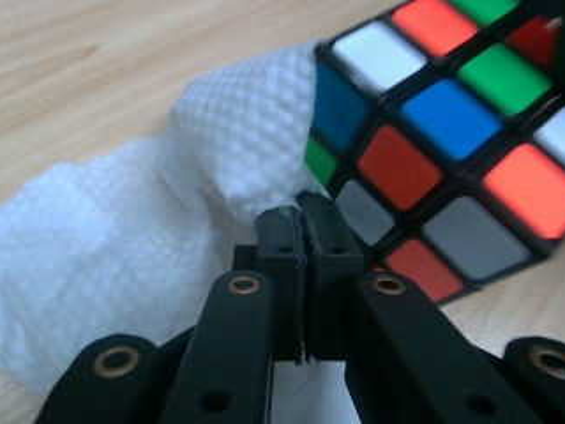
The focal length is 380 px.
Could you estimate how far the white wipe at (103, 239) is from the camera? -> Close to 4.1 inches.
What is the range offset of the spot at (182, 228) behind the spot at (352, 66)? -> Looks like 1.1 inches.
what is distance of the puzzle cube at (456, 133) to the camera -> Maybe 2.8 inches.
How far do you reckon the spot at (182, 228) is from the spot at (350, 276)? -> Around 2.2 inches.
What depth would a depth sensor at the camera report for the spot at (290, 216)? -> It's about 3.1 inches away.
the spot at (350, 276) further than 4 inches from cam
(Y/N) -> N
What is the depth value of the spot at (548, 115)? -> It's about 3.0 inches away.
